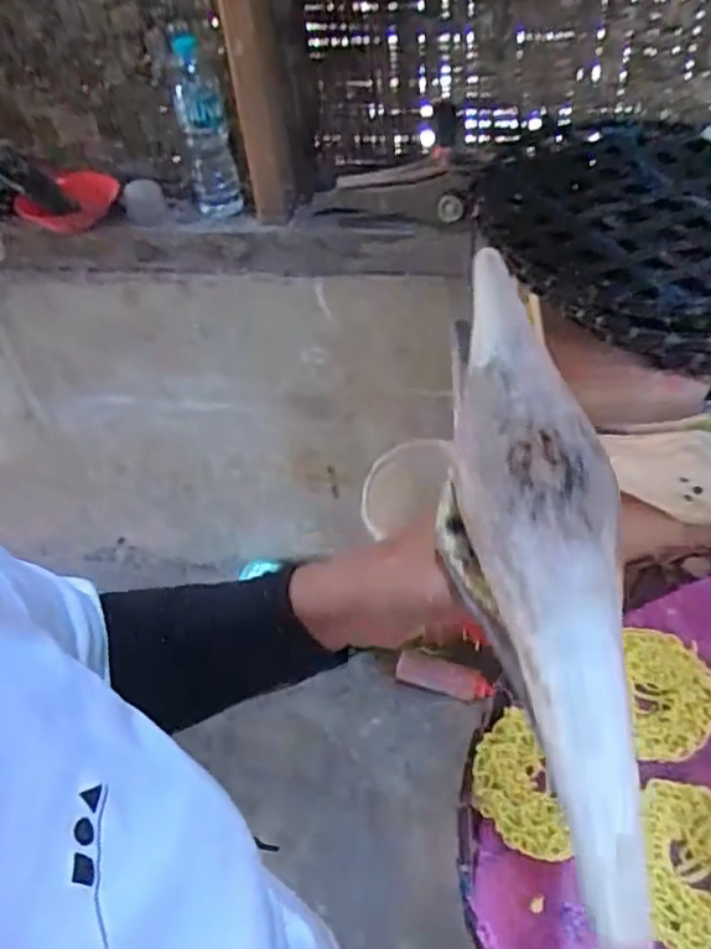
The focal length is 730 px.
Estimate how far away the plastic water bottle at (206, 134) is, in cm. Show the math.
Edges: (182, 29), (227, 218)
Physical size: about 28.2 cm
Size in the image = sqrt((227 - 182)^2 + (218 - 29)^2) = 194 px
Distance from the camera = focal length * physical size / size in the image = 730 * 28.2 / 194 = 106.1 cm
